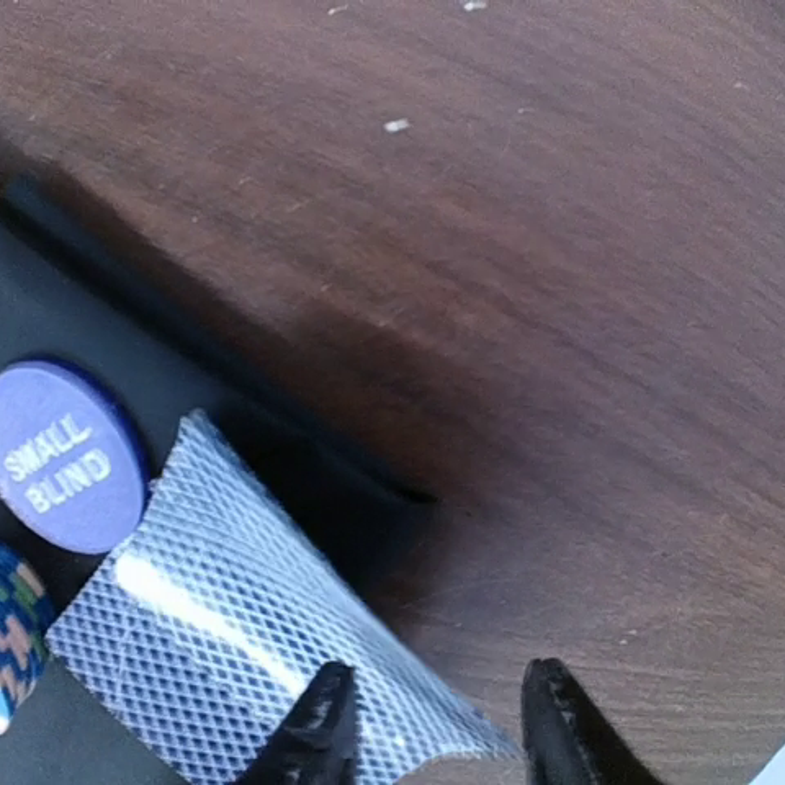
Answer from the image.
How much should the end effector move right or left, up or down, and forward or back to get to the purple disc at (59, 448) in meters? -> 0.081 m left, 0.035 m up, 0.024 m forward
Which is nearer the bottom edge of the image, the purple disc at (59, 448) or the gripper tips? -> the gripper tips
